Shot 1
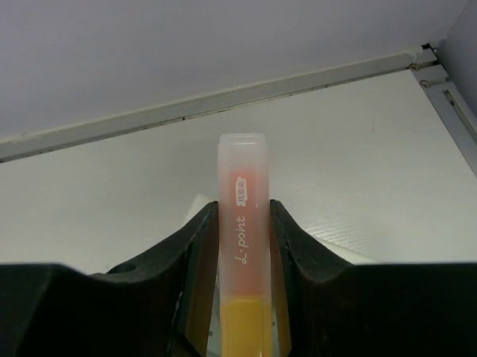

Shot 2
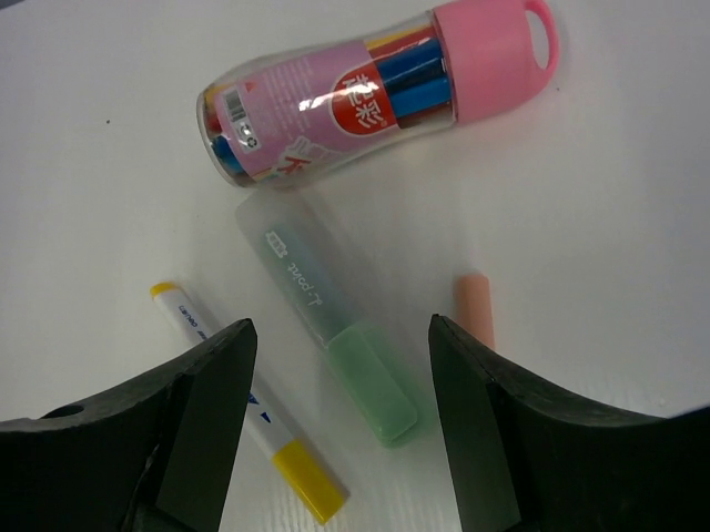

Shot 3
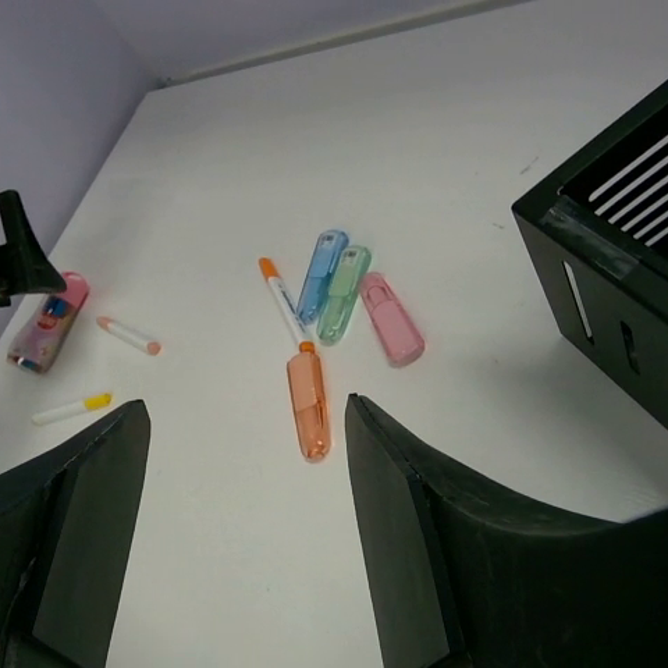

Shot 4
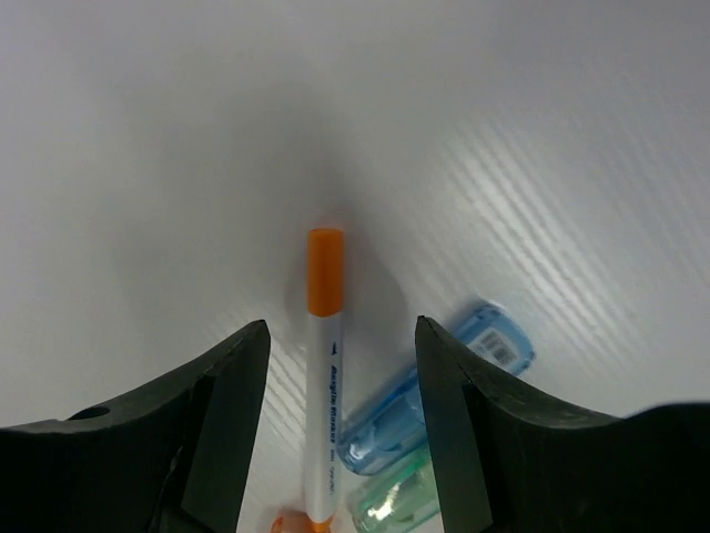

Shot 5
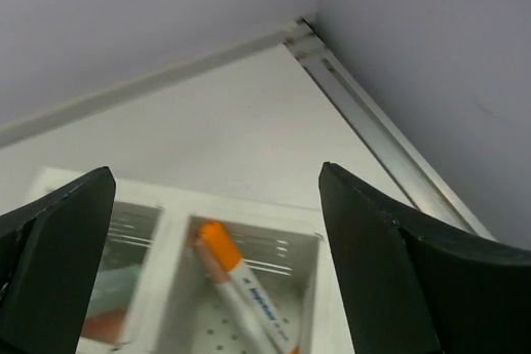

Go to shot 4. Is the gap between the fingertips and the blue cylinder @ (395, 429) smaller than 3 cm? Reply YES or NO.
NO

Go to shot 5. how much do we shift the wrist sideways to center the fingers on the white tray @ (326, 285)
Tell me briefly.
That's 5.2 cm right.

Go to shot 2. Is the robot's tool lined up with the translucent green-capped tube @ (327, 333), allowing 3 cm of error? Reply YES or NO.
YES

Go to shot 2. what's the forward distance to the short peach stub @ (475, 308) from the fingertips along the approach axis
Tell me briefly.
Approx. 1.1 cm.

